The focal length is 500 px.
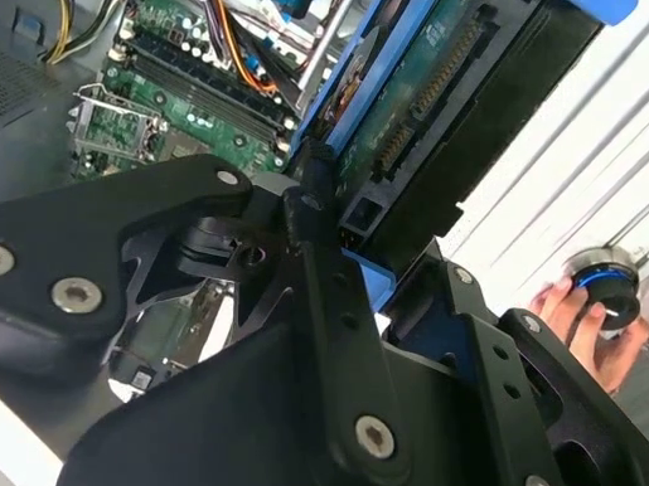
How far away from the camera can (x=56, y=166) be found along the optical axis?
0.44m

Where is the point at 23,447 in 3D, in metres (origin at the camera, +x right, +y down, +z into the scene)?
(-0.037, 0.025, 0.062)

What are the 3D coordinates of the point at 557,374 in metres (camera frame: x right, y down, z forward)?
(0.049, 0.028, 0.105)

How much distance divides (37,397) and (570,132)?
445 mm

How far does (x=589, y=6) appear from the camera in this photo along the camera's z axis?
91 millimetres

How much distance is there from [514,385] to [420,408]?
1.8cm

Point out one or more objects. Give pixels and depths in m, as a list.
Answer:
- disk (455, 84): 0.106 m

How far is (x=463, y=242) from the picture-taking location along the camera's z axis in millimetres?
490

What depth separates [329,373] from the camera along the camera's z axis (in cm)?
6.9

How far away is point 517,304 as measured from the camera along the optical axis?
526mm

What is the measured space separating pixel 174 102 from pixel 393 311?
13.78 inches

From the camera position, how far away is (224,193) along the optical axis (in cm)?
10.5

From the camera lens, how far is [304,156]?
145 mm

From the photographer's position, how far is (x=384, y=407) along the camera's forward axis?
6.9 cm

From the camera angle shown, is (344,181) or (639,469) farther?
(344,181)

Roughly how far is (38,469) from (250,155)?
1.287 feet

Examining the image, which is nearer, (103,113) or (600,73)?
(600,73)

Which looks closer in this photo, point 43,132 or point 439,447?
point 439,447
